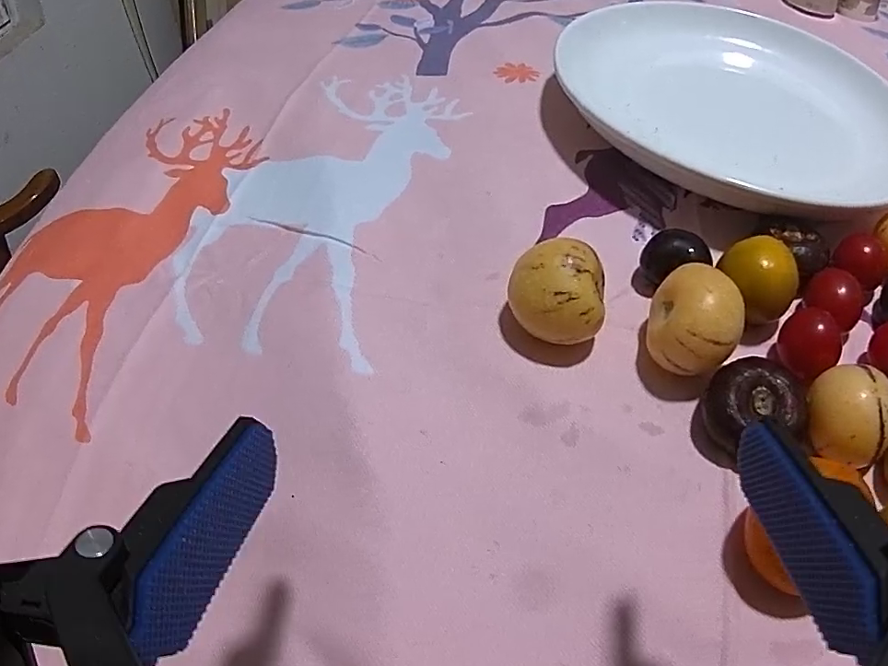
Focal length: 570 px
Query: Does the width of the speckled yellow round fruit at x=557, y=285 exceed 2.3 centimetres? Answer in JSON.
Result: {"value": true}
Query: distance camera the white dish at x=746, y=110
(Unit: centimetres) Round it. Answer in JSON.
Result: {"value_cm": 35}
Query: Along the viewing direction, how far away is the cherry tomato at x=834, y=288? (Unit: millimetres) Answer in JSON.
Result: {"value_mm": 217}
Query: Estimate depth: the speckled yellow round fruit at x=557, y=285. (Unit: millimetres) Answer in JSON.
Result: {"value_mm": 208}
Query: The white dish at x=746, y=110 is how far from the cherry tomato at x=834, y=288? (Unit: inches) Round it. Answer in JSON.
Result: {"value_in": 7}
